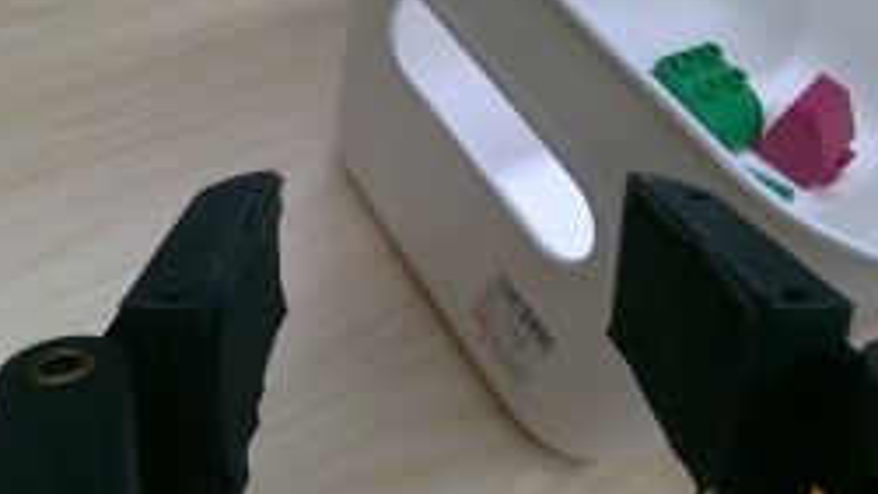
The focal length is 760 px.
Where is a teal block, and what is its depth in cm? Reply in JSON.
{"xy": [694, 75], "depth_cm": 33.4}
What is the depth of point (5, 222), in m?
0.266
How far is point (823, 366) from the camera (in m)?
0.071
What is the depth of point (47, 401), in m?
0.064
